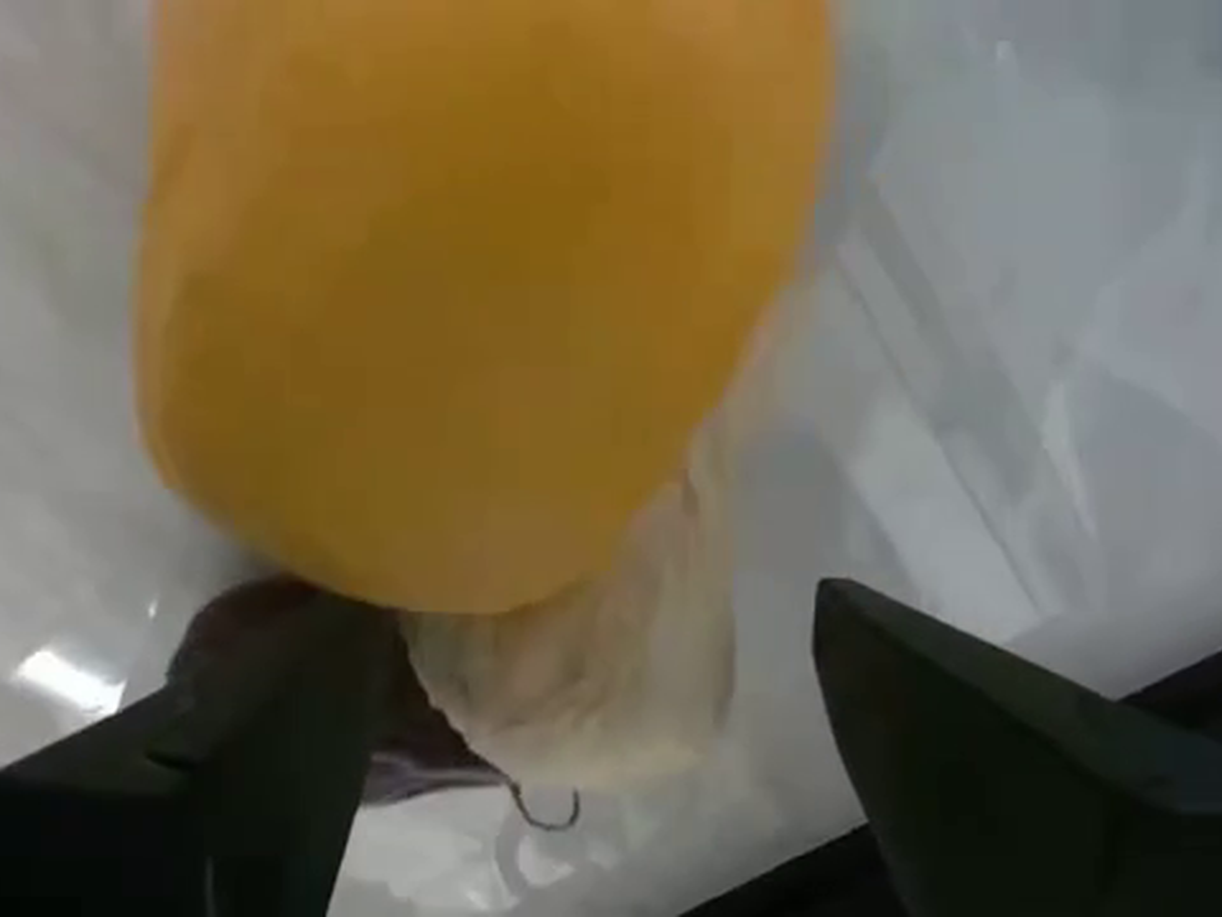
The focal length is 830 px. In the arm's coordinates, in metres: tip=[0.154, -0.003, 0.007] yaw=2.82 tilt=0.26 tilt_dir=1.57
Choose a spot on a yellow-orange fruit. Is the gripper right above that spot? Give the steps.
Yellow-orange fruit: pixel (482, 284)
Spot straight below the gripper: (611, 605)
Error right in the picture: about -0.015 m
Error up in the picture: about 0.056 m
Picture right, in the arm's axes = (cos(yaw), sin(yaw)) = (cos(2.82), sin(2.82)) = (-0.949, 0.316)
Picture up, in the arm's axes = (-sin(yaw), cos(yaw)) = (-0.316, -0.949)
Move = error right * picture right + error up * picture up = -0.015 * (-0.949, 0.316) + 0.056 * (-0.316, -0.949) = (-0.003, -0.058) m
Target = tip + move = (0.154, -0.003) + (-0.003, -0.058) = (0.151, -0.061) m
Length of the move = sqrt((-0.003)^2 + (-0.058)^2) = 0.058 m
Lined up (within 0.02 m)? 0.058 >= 0.02, so no
